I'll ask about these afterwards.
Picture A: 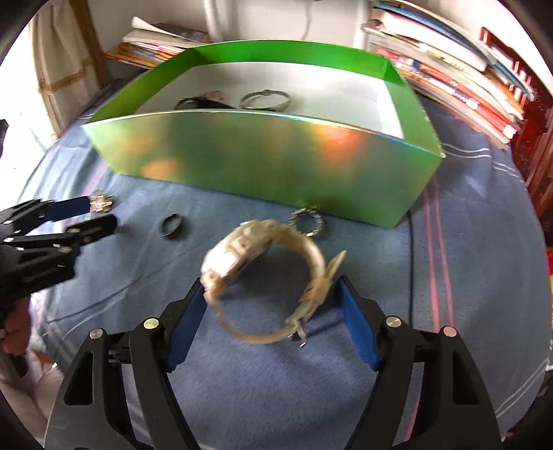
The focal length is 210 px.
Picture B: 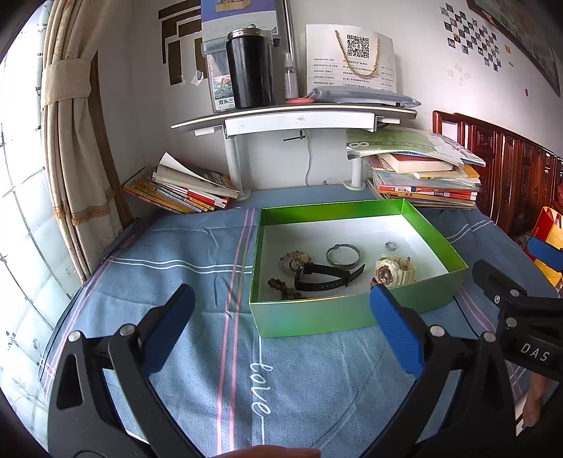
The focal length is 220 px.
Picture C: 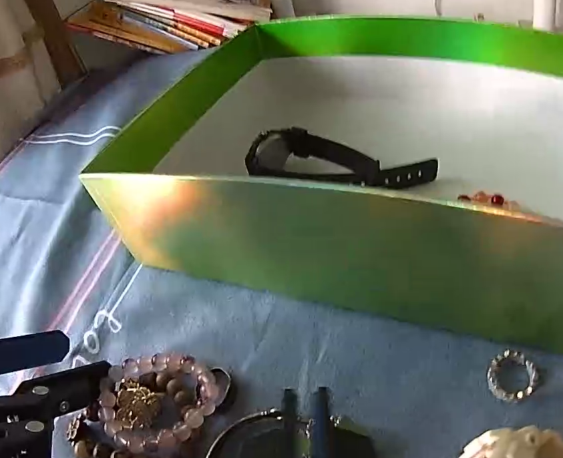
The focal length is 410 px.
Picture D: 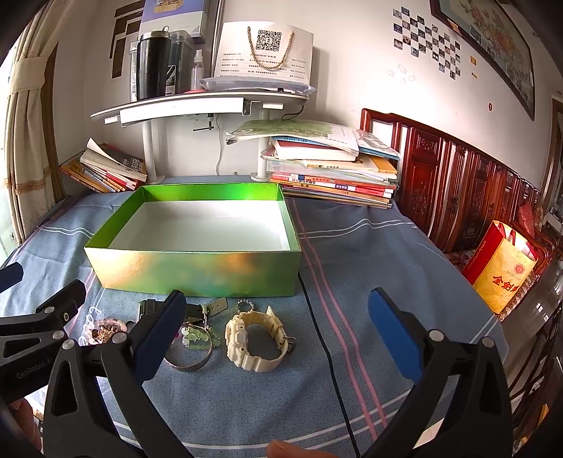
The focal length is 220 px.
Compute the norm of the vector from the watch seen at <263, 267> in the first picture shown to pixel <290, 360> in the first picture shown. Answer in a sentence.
As the crow flies, the watch seen at <263, 267> in the first picture shown to pixel <290, 360> in the first picture shown is 6.0cm.
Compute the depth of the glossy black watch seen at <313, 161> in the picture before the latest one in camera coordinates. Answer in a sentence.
From the look of it, the glossy black watch seen at <313, 161> in the picture before the latest one is 27.0cm from the camera.
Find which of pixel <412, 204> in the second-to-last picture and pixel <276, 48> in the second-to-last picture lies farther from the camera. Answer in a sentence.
Checking pixel <412, 204> in the second-to-last picture against pixel <276, 48> in the second-to-last picture, the farther from the camera turns out to be pixel <276, 48> in the second-to-last picture.
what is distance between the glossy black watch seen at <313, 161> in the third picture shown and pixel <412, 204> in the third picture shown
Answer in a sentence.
The distance from the glossy black watch seen at <313, 161> in the third picture shown to pixel <412, 204> in the third picture shown is 15.4cm.
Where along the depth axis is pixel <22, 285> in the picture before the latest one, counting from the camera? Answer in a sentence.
The distance between the camera and pixel <22, 285> in the picture before the latest one comes out to 27.1cm.
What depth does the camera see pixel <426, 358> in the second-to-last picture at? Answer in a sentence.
Pixel <426, 358> in the second-to-last picture appears at a camera distance of 15.9cm.
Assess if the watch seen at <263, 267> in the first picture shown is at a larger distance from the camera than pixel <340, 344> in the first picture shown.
yes
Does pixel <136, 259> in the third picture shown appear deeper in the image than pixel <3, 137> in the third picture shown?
no
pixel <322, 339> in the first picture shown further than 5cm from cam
yes
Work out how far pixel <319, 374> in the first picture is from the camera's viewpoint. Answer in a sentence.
The camera depth at pixel <319, 374> in the first picture is 9.6cm.
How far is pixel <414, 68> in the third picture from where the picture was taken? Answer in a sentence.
Looking through the camera, pixel <414, 68> in the third picture is about 28.3cm away.
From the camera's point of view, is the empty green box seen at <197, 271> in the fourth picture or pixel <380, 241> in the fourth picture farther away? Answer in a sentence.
For pixel <380, 241> in the fourth picture versus the empty green box seen at <197, 271> in the fourth picture, the deeper object is pixel <380, 241> in the fourth picture.
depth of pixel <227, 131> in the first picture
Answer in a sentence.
Pixel <227, 131> in the first picture sits 10.4cm from the camera.
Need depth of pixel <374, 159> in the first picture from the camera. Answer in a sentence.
Seen from the camera, pixel <374, 159> in the first picture lies at a depth of 9.3cm.
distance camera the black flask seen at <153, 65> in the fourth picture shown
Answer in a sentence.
The camera depth at the black flask seen at <153, 65> in the fourth picture shown is 28.3cm.
